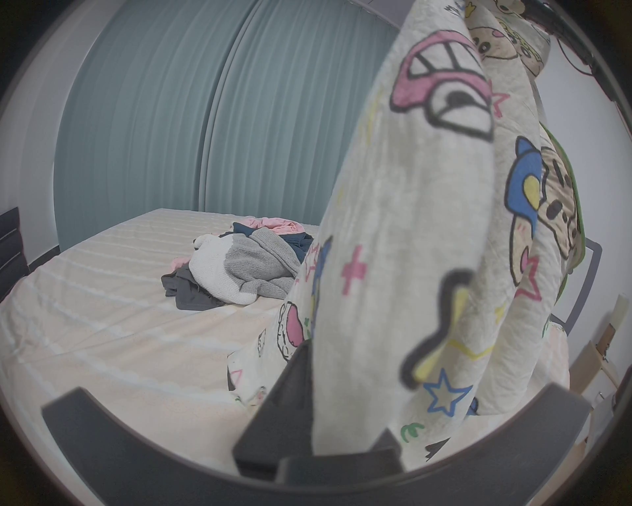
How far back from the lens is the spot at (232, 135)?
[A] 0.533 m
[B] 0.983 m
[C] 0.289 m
[B]
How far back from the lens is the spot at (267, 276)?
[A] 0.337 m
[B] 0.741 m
[A]
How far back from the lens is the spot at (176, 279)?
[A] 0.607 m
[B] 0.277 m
[B]
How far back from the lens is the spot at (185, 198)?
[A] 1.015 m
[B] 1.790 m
[A]
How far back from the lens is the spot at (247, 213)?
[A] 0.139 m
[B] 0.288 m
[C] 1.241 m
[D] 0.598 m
[C]
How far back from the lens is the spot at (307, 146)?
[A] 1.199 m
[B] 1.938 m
[A]
